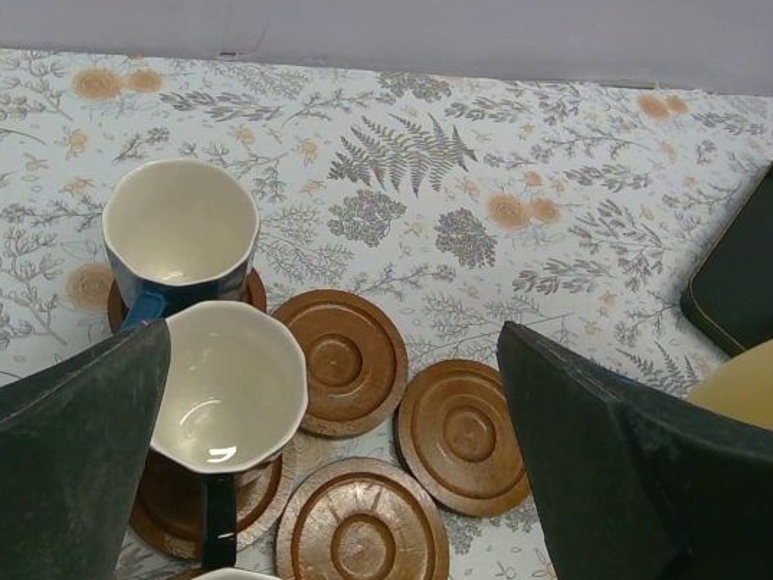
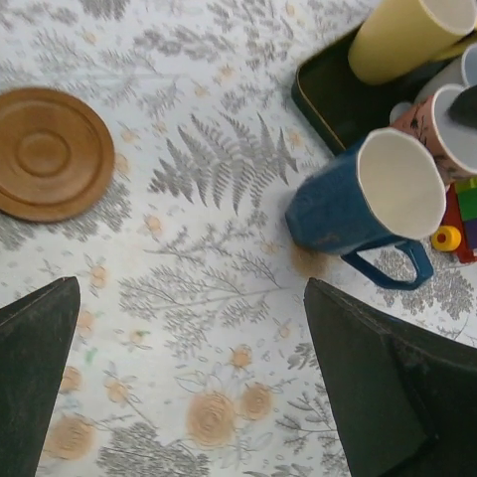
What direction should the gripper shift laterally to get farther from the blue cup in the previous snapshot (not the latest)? right
